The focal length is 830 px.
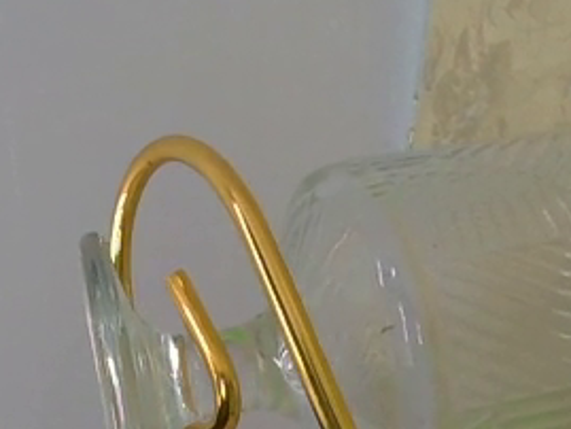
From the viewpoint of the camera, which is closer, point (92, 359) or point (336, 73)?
point (92, 359)

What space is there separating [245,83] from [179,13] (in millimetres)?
55

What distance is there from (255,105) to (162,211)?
8.1 centimetres

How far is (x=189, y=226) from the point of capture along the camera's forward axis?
485 mm

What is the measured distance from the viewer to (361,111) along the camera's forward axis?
1.712 ft

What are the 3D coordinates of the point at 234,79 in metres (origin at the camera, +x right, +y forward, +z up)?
(-0.030, 0.474, 0.074)

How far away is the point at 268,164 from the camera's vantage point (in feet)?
1.640

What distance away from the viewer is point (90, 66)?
1.415 ft

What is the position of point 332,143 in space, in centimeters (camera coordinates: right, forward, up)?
(2.7, 51.8, 4.2)

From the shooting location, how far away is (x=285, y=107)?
495 millimetres

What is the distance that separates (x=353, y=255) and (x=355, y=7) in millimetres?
381

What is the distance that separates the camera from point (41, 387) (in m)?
0.463

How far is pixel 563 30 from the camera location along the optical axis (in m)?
0.423

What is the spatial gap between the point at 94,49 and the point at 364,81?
0.169 m

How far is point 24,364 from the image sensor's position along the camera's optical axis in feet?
1.488
